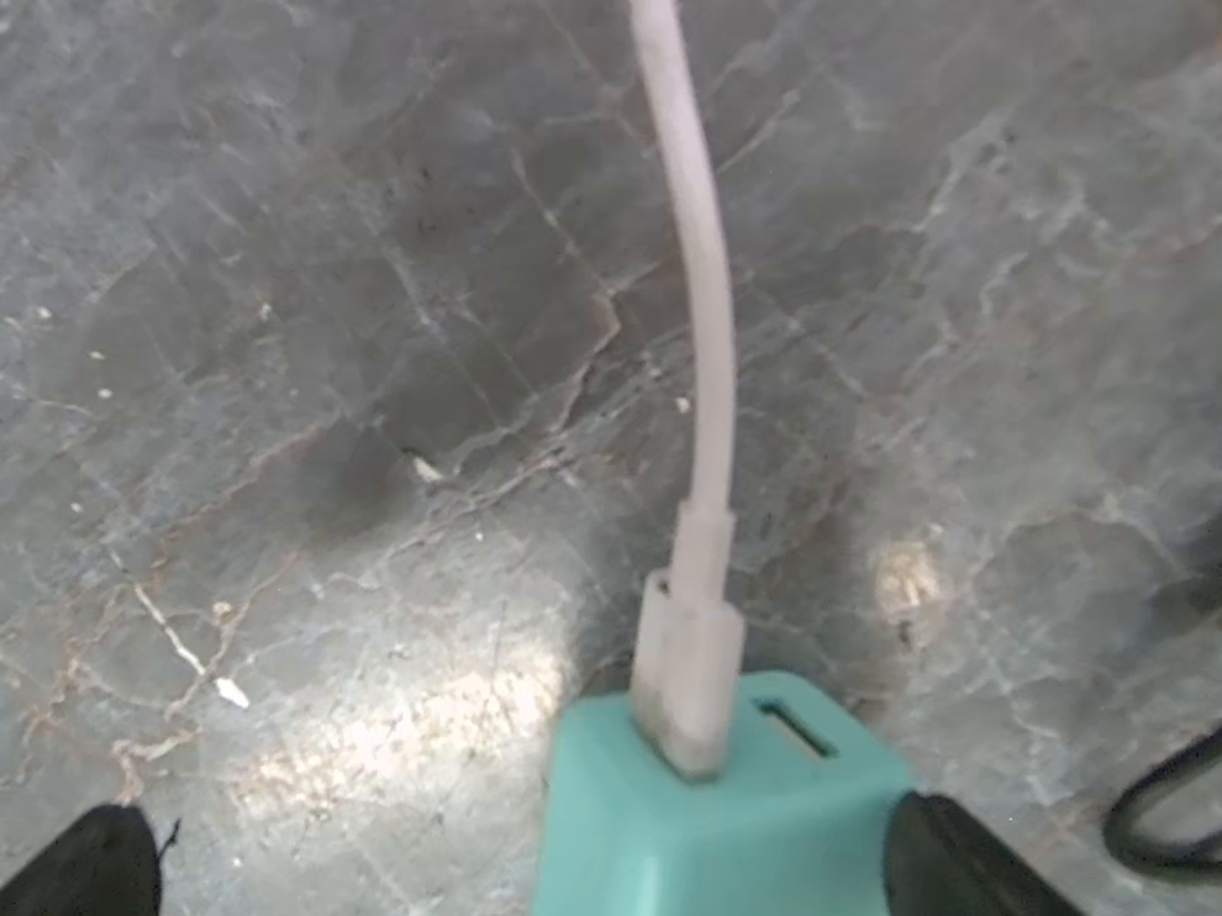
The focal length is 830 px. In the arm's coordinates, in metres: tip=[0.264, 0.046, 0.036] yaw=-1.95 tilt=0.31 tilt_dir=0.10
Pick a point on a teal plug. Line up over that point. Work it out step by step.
Teal plug: at (706, 914)
Going straight down, the gripper lands at: (538, 685)
Error right in the picture ≈ 0.022 m
Error up in the picture ≈ -0.003 m
Picture right, in the arm's axes = (cos(yaw), sin(yaw)) = (cos(-1.95), sin(-1.95)) = (-0.370, -0.929)
Picture up, in the arm's axes = (-sin(yaw), cos(yaw)) = (0.929, -0.370)
Move = error right × picture right + error up × picture up = 0.022 × (-0.370, -0.929) + (-0.003) × (0.929, -0.370) = (-0.011, -0.019) m
New position = tip + move = (0.264, 0.046) + (-0.011, -0.019) = (0.253, 0.027) m
Length of the move = √((-0.011)² + (-0.019)²) = 0.022 m
Lined up before the move (within 0.02 m)? 0.022 ≥ 0.02, so no
